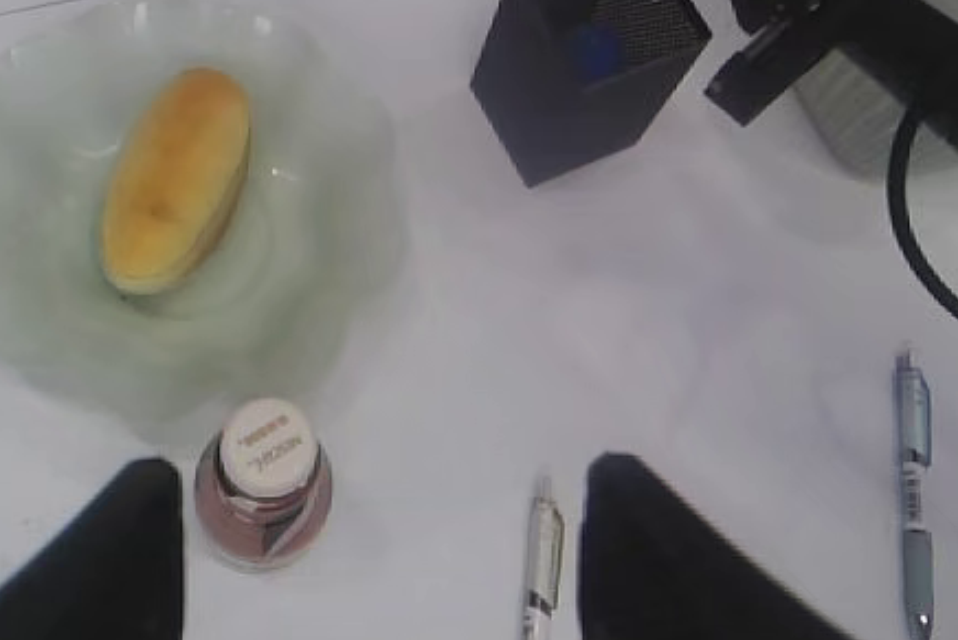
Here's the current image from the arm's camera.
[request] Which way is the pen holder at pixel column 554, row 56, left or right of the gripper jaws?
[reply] Right.
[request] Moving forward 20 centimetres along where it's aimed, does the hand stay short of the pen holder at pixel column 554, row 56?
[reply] Yes.
